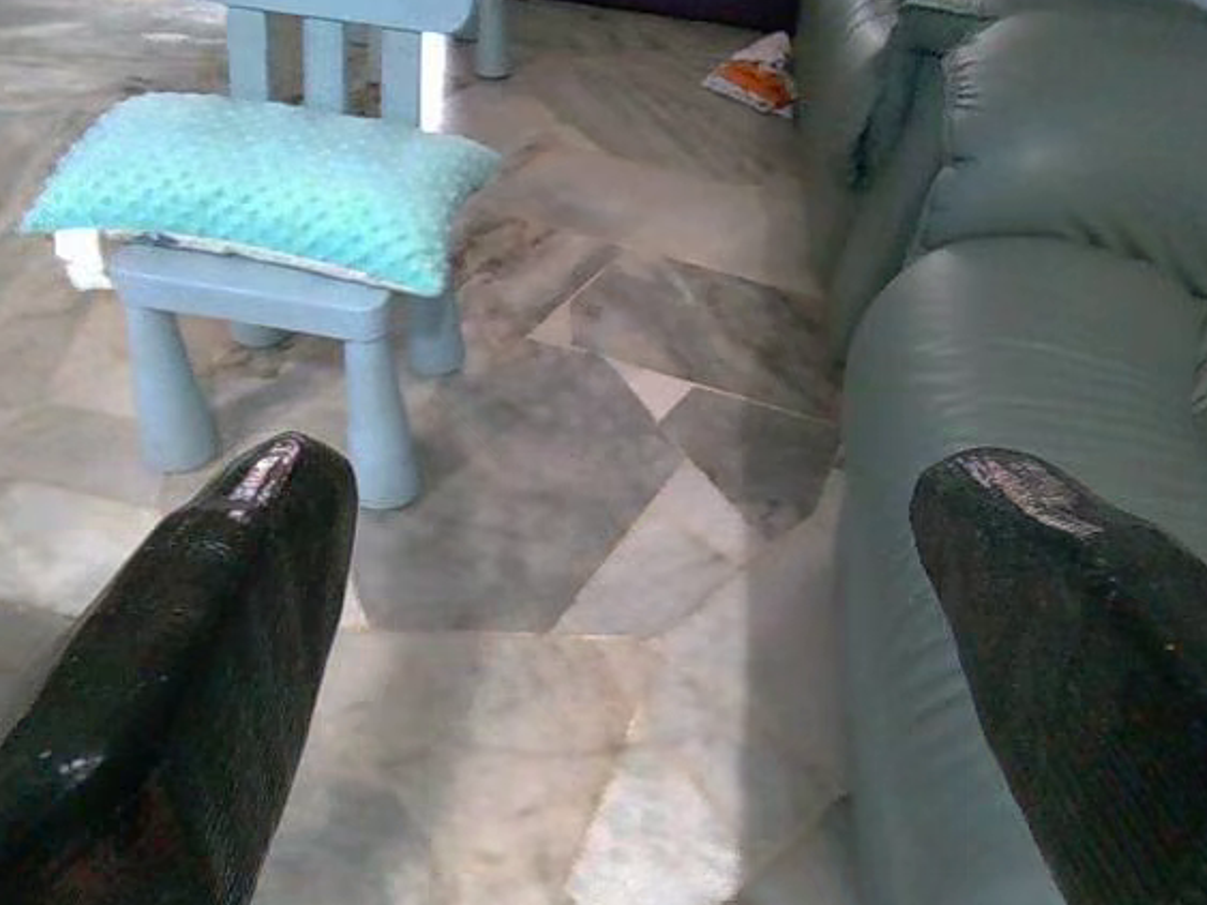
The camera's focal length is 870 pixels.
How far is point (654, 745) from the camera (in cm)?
82.5
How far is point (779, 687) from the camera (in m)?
0.881
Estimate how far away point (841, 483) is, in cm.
109.4
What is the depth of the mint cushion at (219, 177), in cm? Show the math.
Real size: about 38.9 cm
Edges: (68, 153), (453, 216)
Apparent size = sqrt((453 - 68)^2 + (216 - 153)^2) = 390 px
Distance = focal length * real size / apparent size = 870 * 38.9 / 390 = 86.8 cm
